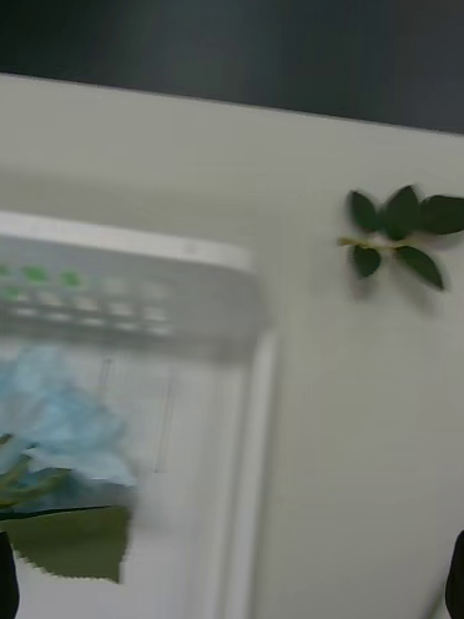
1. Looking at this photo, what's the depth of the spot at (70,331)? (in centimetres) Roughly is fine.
36 centimetres.
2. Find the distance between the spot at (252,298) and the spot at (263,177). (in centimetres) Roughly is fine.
16 centimetres.
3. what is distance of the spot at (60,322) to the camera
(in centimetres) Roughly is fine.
36 centimetres.
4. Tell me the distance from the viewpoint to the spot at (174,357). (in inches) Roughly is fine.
14 inches.
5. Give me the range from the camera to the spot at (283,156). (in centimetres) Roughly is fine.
44 centimetres.
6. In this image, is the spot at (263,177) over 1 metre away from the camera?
No.
